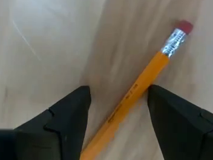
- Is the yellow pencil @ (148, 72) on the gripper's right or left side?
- For the yellow pencil @ (148, 72), it's right.
